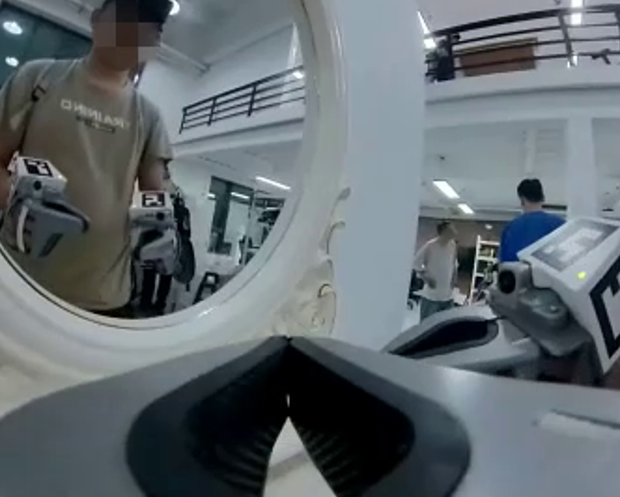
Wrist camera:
Looking through the camera, the spot at (331,438) is about 3 inches away.
The distance separating the spot at (417,77) and the spot at (363,311) is roughly 34 inches.
The camera sees the spot at (112,335) at a depth of 9 inches.
